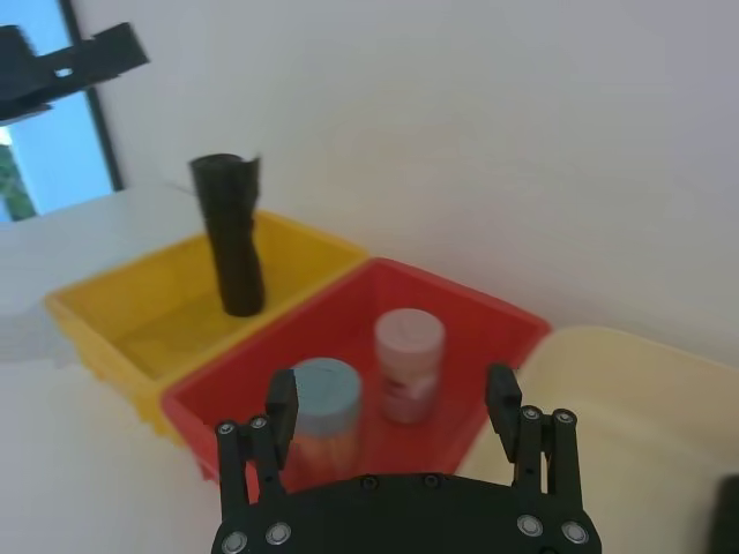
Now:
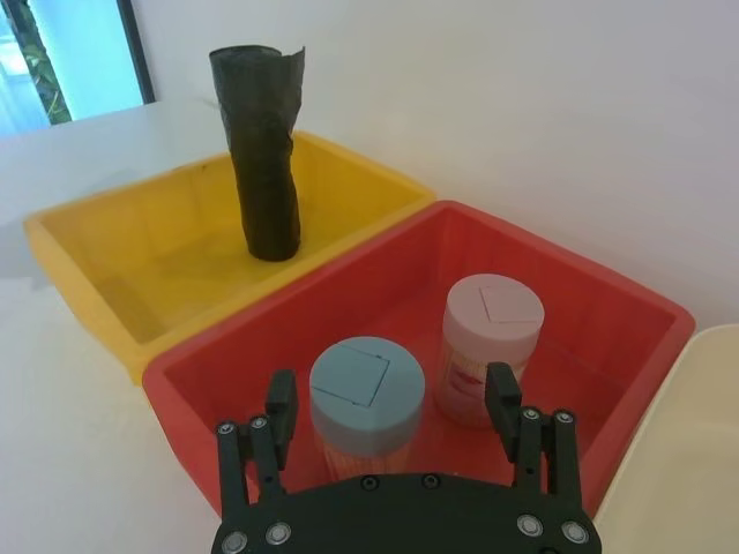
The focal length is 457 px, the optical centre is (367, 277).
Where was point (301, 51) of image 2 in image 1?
[258, 157]
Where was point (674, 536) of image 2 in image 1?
hidden
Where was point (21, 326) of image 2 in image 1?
[37, 387]
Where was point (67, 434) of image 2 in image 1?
[90, 464]
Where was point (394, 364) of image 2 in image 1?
[337, 371]
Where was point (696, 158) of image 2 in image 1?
[539, 215]
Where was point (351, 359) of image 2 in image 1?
[308, 371]
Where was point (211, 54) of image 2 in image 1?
[190, 164]
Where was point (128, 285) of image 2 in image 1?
[125, 346]
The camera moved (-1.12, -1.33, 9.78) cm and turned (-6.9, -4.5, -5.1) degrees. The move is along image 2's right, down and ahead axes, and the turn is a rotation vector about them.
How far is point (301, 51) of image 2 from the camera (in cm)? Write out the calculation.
In image 1: (258, 157)
Lens distortion: small
Without the rotation = (258, 157) rotated by (6.9, 4.5, 5.1) degrees = (305, 90)
Parallax in y = 90 - 51 = 39 px
Pixels from centre = 90 - 277 = -187 px
Depth = (focal length * move down - pixels from centre * move ahead) / parallax = (457 * (-1.33) - (-187) * 9.78) / 39 = (-607.81 - (-1828.86)) / 39 = 1221.05 / 39 = 31.3 cm
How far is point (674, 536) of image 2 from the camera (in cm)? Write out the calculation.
In image 1: hidden, so can't triangulate
Depth ≈ 21.8 cm
